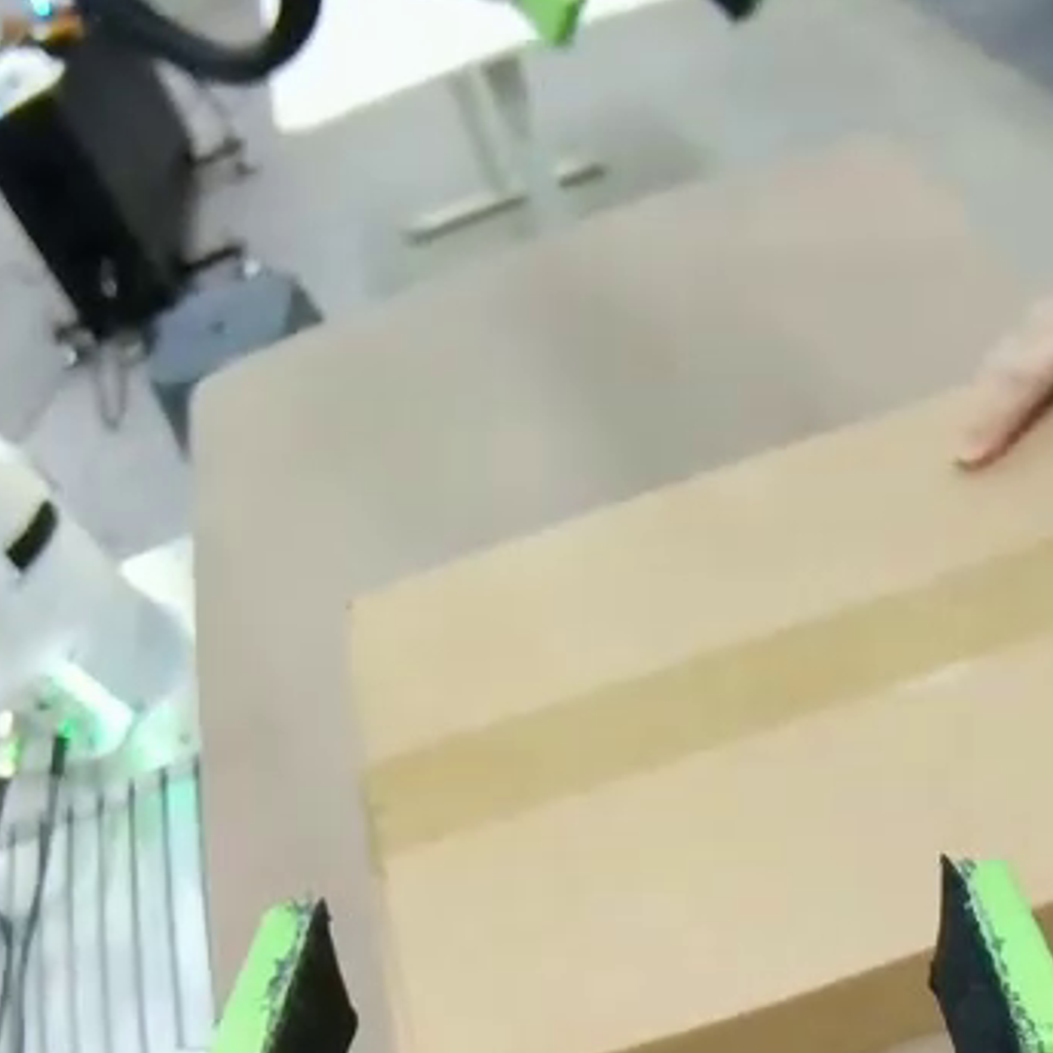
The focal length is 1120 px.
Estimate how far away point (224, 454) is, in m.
0.78
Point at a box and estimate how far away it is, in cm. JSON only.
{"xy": [684, 733], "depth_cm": 42.3}
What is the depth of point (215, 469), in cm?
76.5
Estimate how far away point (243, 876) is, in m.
0.56
